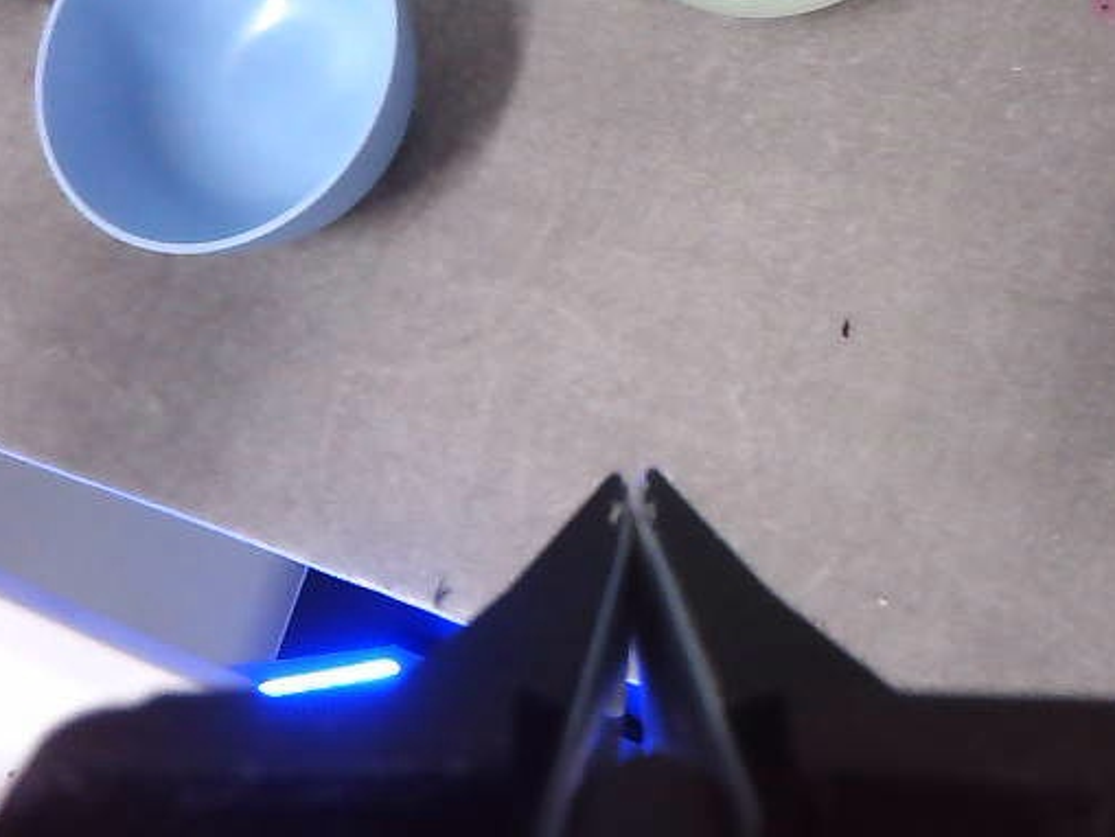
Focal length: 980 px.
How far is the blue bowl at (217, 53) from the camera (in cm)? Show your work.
True size ≈ 14.0 cm
Edge pixels: (38, 59), (415, 59)
Size in the image = 415 − 38 = 377 px
Distance = focal length × true size / size in the image = 980 × 14.0 / 377 = 36.4 cm
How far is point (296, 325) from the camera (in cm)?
37.1
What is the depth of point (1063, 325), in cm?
31.1
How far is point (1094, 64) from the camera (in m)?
0.32
